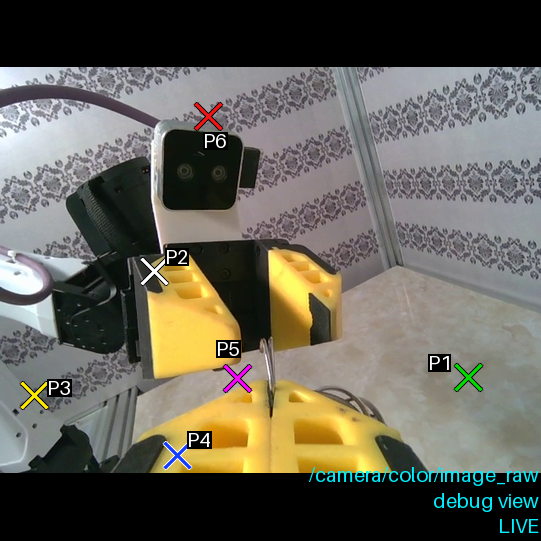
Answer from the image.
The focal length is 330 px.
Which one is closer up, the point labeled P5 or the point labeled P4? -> point labeled P4
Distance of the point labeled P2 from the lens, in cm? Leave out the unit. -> 14.2
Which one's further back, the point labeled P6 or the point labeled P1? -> point labeled P6
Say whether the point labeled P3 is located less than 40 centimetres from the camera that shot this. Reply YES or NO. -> NO.
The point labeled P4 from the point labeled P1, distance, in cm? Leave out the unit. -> 52.1
